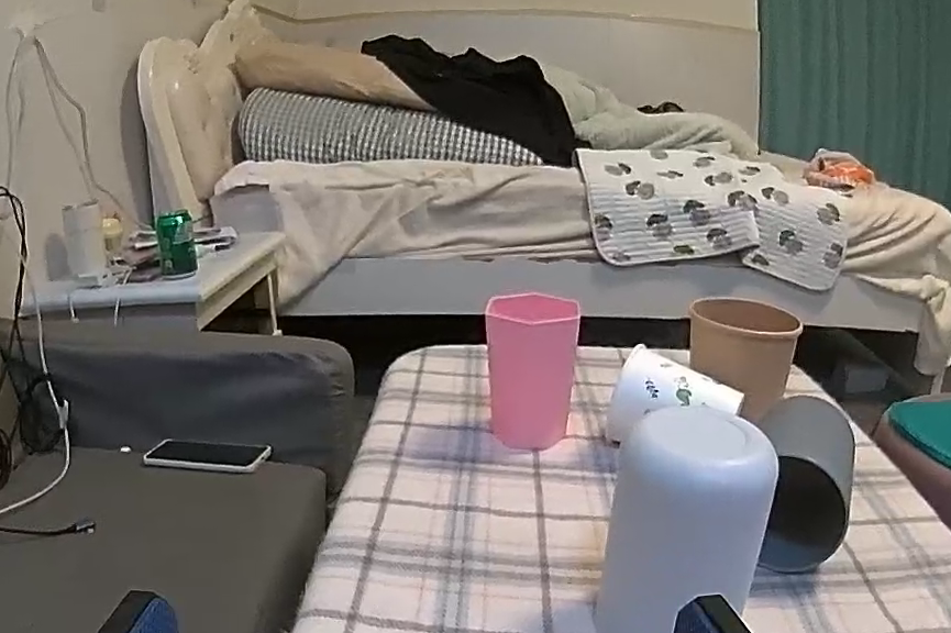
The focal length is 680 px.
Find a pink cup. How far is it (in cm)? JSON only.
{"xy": [532, 368], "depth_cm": 43.9}
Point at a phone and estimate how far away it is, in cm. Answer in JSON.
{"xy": [208, 453], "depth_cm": 86.5}
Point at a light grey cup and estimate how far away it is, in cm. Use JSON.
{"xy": [686, 533], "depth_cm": 24.7}
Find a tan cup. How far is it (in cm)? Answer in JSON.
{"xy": [743, 346], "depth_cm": 42.9}
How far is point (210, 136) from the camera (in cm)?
156.4
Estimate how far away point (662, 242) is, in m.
1.457
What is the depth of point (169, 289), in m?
1.052
